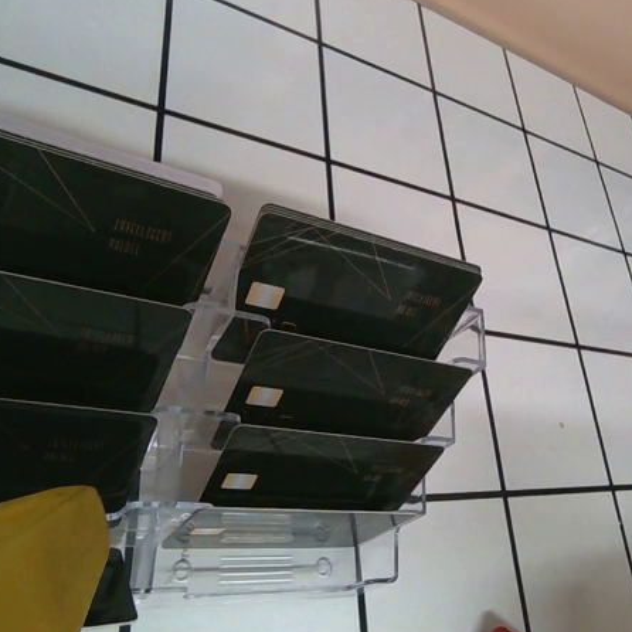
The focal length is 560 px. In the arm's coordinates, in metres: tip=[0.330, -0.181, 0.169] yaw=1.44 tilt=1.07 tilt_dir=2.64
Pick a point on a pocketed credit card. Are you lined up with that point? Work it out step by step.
Pocketed credit card: at (323, 279)
Spot straight below the gripper: (149, 568)
Error right in the image ≈ 0.015 m
Error up in the image ≈ 0.081 m
Image right, in the arm's axes = (cos(yaw), sin(yaw)) = (cos(1.44), sin(1.44)) = (0.130, 0.991)
Image up, in the arm's axes = (-sin(yaw), cos(yaw)) = (-0.991, 0.130)
Move = error right · image right + error up · image up = 0.015 · (0.130, 0.991) + 0.081 · (-0.991, 0.130) = (-0.078, 0.025) m
Goal = tip + move = (0.330, -0.181) + (-0.078, 0.025) = (0.252, -0.156) m
Length of the move = √((-0.078)² + 0.025²) = 0.082 m
Lined up (within 0.02 m)? 0.082 ≥ 0.02, so no
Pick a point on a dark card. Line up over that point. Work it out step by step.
Dark card: at (269, 468)
Spot straight below the gripper: (149, 568)
Error right in the image ≈ 0.022 m
Error up in the image ≈ 0.031 m
Image right, in the arm's axes = (cos(yaw), sin(yaw)) = (cos(1.44), sin(1.44)) = (0.130, 0.991)
Image up, in the arm's axes = (-sin(yaw), cos(yaw)) = (-0.991, 0.130)
Move = error right · image right + error up · image up = 0.022 · (0.130, 0.991) + 0.031 · (-0.991, 0.130) = (-0.028, 0.026) m
Goal = tip + move = (0.330, -0.181) + (-0.028, 0.026) = (0.302, -0.155) m
Length of the move = √((-0.028)² + 0.026²) = 0.038 m
Lined up before the move (within 0.02 m)? 0.038 ≥ 0.02, so no
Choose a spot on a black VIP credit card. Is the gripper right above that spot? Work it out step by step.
Black VIP credit card: at (4, 336)
Spot straight below the gripper: (149, 568)
Error right in the image ≈ -0.065 m
Error up in the image ≈ 0.049 m
Image right, in the arm's axes = (cos(yaw), sin(yaw)) = (cos(1.44), sin(1.44)) = (0.130, 0.991)
Image up, in the arm's axes = (-sin(yaw), cos(yaw)) = (-0.991, 0.130)
Move = error right · image right + error up · image up = -0.065 · (0.130, 0.991) + 0.049 · (-0.991, 0.130) = (-0.057, -0.058) m
Goal = tip + move = (0.330, -0.181) + (-0.057, -0.058) = (0.273, -0.239) m
Length of the move = √((-0.057)² + (-0.058)²) = 0.081 m
Lined up (within 0.02 m)? 0.081 ≥ 0.02, so no
